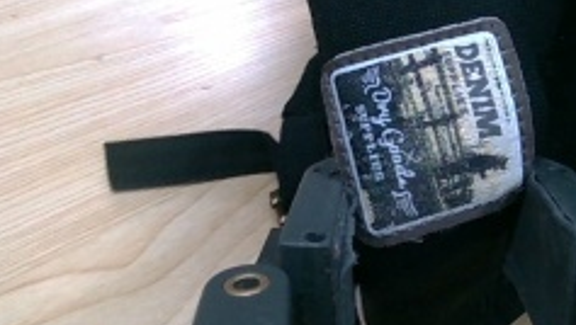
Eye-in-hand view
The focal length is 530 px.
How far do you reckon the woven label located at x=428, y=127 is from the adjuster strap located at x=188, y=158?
5.4 in
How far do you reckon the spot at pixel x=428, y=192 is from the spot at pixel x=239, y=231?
4.5 in
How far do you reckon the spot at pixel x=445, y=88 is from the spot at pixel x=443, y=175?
0.5 in
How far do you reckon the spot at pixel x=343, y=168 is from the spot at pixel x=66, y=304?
4.7 in
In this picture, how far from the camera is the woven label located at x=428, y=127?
2.9 in
